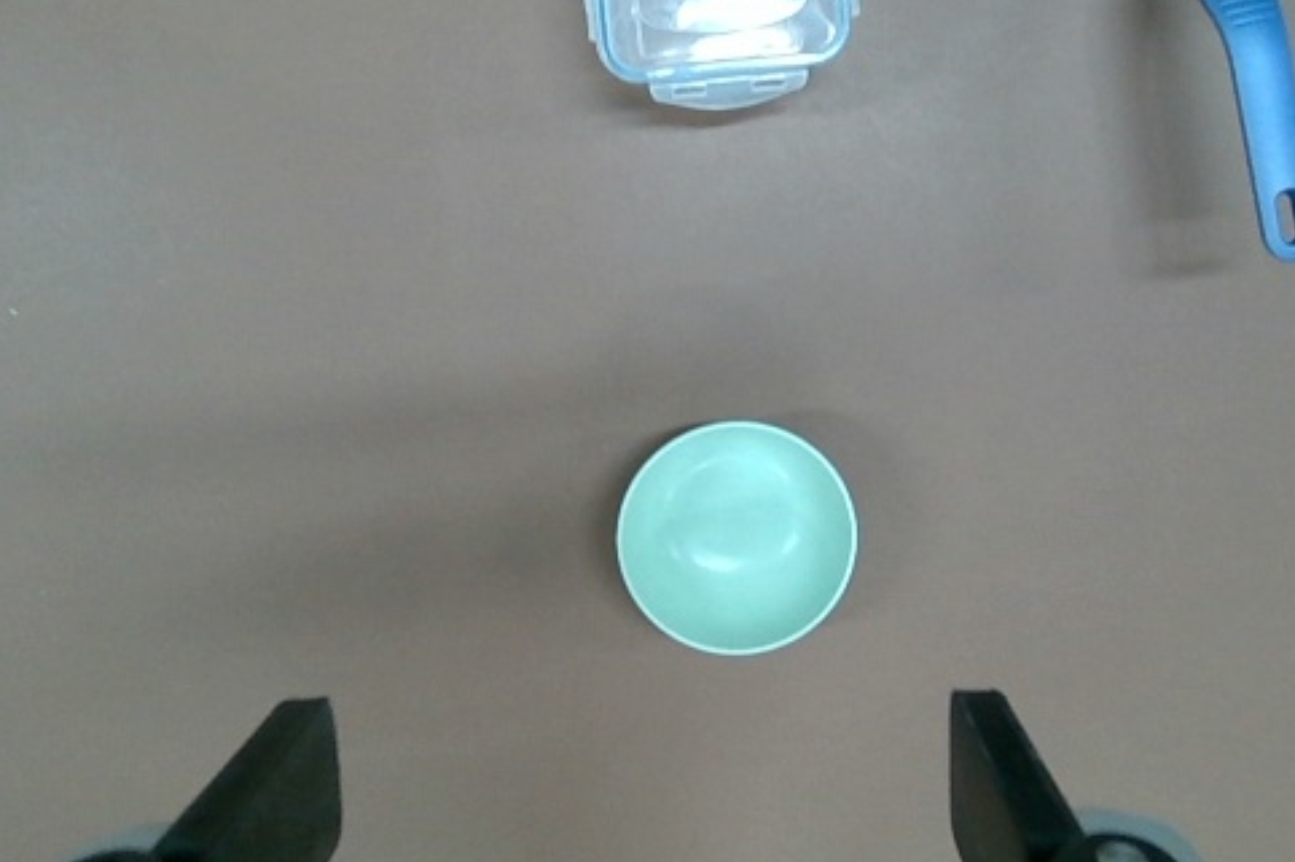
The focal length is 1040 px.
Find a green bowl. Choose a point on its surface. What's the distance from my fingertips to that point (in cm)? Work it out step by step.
Where the fingertips would meet: pixel (644, 713), depth ≈ 16.4 cm
Green bowl: pixel (740, 516), depth ≈ 62.0 cm
Ahead = object depth − fingertip depth = 62.0 − 16.4 = 45.6 cm
Right of the fingertips ≈ 2.7 cm
Down from the fingertips ≈ 4.9 cm
Straight-line distance = √(ahead² + right² + down²) = √(45.6² + 2.7² + 4.9²) = 45.9 cm
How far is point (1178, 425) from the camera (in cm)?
62.9
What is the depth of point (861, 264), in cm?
61.7
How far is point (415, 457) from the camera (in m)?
0.625
